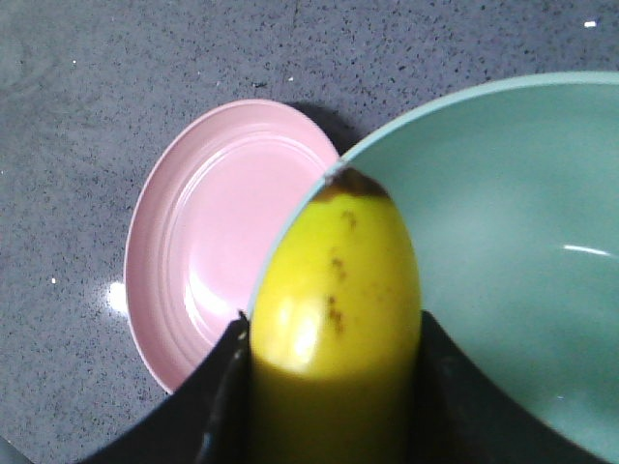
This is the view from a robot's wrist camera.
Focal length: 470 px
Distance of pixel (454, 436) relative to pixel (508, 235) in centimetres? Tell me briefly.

The actual distance between pixel (508, 235) and pixel (454, 436) is close to 14.9 cm.

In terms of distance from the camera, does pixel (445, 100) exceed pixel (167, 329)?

No

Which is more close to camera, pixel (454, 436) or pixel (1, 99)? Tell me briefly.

Of pixel (1, 99) and pixel (454, 436), the one nearer the lens is pixel (454, 436).

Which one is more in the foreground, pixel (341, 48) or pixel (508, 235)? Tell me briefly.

Between pixel (508, 235) and pixel (341, 48), the nearer to the camera turns out to be pixel (508, 235).

